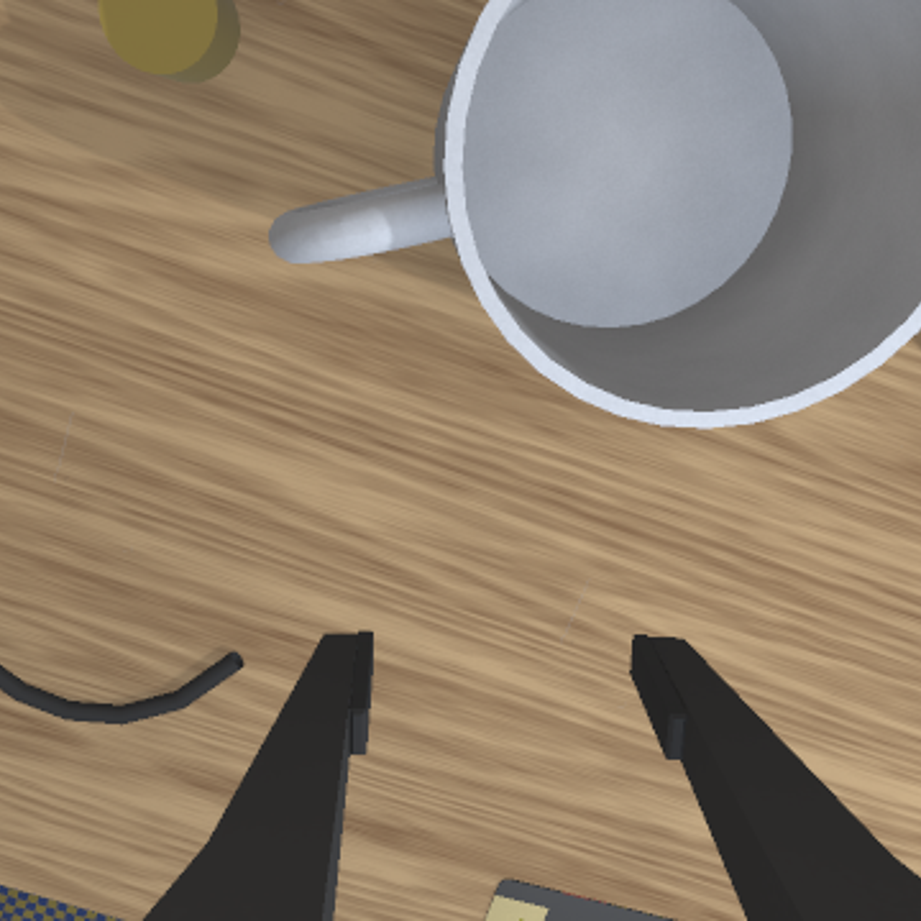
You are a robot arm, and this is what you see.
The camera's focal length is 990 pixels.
From this vantage point, how far off is the mug seen at (702, 190) (millimeters)? A rough figure will do. Spell it out.
Answer: Two hundred fifty millimetres
How should the TCP move, along its own three axes, to reach the cylinder seen at (172, 37) (millimeters)? A rough figure will do. Spell it out.
Answer: Sixty-five millimetres to the left / ninety-one millimetres up / one hundred nine millimetres forward
Sideways move to line up with the point at (24, 865), please. Measure in millimeters. A rough figure will do. Spell it out.
Answer: One hundred thirty-six millimetres to the left
